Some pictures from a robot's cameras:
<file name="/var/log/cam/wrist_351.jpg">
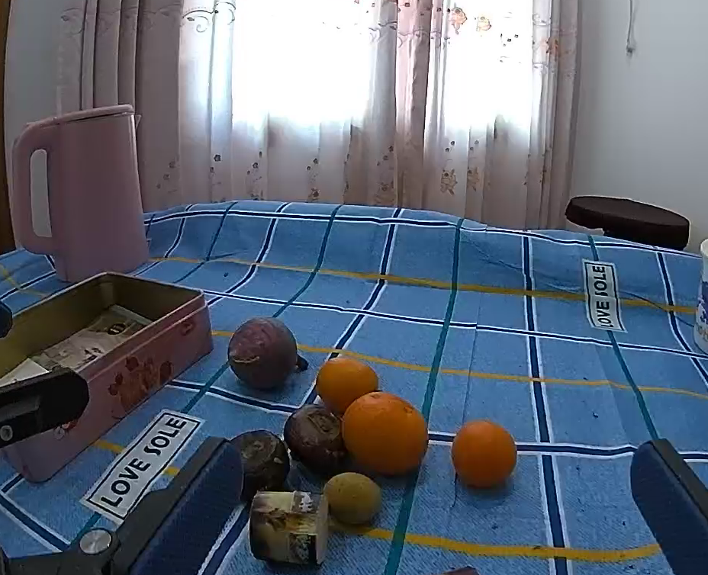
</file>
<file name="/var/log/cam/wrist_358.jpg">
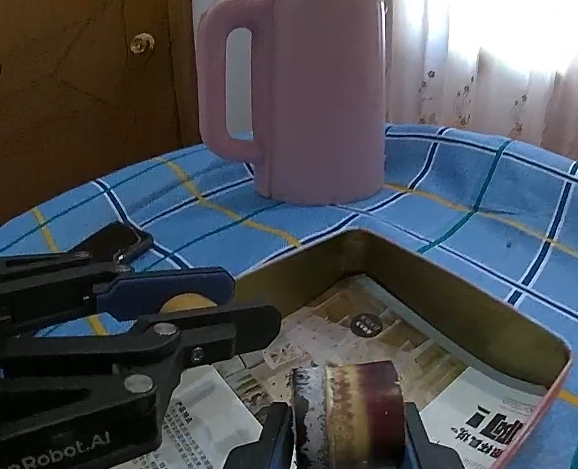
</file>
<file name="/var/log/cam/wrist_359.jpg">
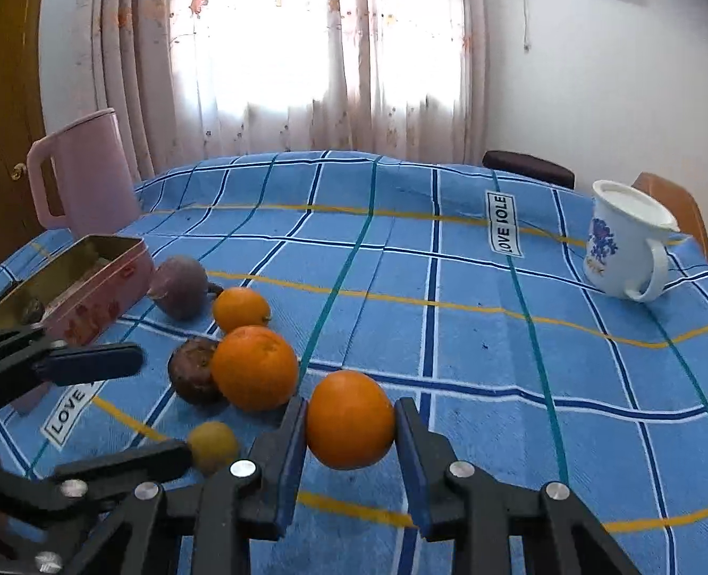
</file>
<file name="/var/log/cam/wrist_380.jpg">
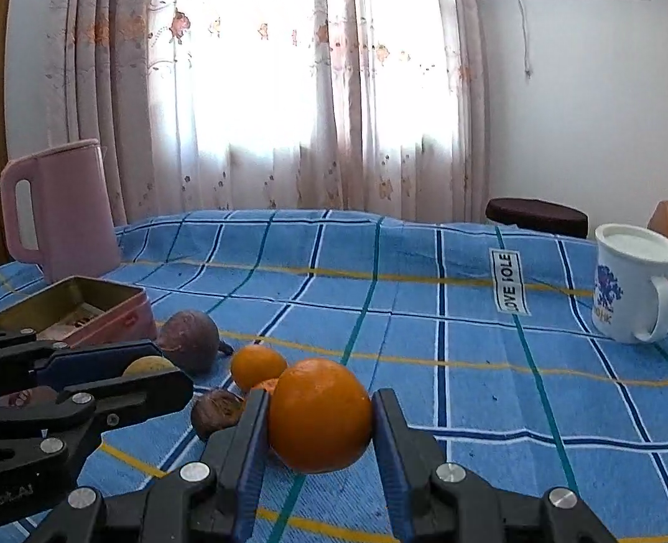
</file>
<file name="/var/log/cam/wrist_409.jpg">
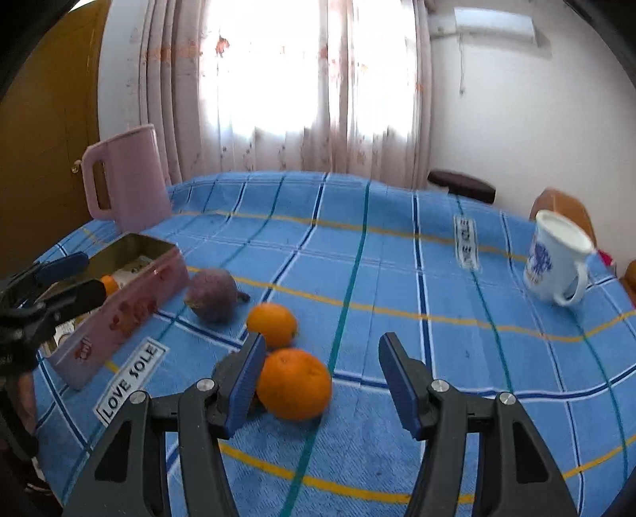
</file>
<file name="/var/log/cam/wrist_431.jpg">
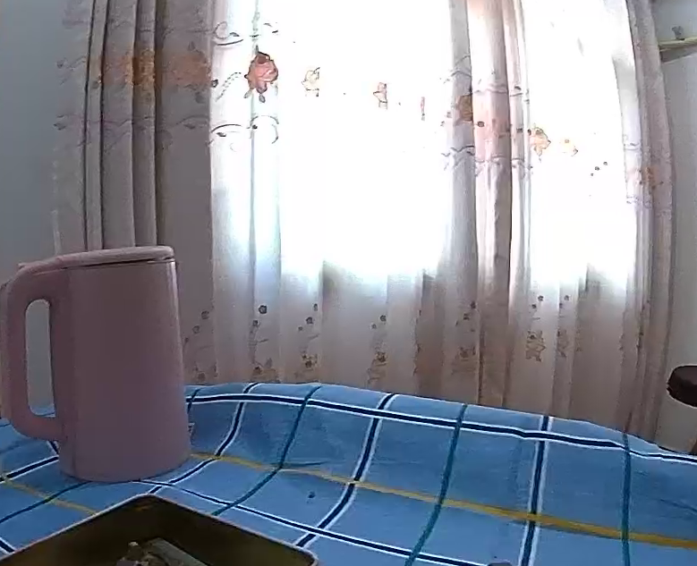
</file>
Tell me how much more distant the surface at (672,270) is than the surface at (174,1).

118 cm

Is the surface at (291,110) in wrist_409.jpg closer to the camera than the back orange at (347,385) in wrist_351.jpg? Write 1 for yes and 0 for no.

0

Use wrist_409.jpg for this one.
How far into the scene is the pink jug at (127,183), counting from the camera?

34 cm

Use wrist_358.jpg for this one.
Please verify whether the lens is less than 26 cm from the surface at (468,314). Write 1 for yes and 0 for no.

1

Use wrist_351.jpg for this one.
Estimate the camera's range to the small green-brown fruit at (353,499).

20 cm

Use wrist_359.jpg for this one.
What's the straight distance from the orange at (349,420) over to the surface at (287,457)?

3 cm

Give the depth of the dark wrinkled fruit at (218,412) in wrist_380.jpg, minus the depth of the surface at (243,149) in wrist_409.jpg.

-85 cm

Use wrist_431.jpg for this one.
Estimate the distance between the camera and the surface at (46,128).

94 cm

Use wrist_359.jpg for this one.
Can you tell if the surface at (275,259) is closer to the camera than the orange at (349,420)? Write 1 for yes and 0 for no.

0

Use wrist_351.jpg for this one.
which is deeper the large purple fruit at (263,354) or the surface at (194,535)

the large purple fruit at (263,354)

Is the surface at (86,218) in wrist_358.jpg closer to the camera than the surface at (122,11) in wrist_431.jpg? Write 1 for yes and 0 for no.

1

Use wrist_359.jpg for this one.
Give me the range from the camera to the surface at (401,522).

11 cm

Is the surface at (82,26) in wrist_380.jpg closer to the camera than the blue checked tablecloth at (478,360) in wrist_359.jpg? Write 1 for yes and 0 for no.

0

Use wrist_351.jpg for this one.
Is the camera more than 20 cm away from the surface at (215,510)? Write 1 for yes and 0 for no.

0

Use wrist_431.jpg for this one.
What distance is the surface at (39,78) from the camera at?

94 cm

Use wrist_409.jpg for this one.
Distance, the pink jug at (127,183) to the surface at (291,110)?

107 cm

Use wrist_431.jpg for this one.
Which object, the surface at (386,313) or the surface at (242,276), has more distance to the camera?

the surface at (386,313)

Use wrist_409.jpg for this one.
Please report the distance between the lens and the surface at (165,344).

18 cm

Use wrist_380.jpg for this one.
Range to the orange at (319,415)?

10 cm

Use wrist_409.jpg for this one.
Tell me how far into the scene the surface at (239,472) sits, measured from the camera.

10 cm

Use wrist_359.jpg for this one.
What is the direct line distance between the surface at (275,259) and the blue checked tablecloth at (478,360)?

20 cm

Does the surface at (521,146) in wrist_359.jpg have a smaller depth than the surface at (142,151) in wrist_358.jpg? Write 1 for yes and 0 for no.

0

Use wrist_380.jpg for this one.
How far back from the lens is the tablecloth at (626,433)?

18 cm

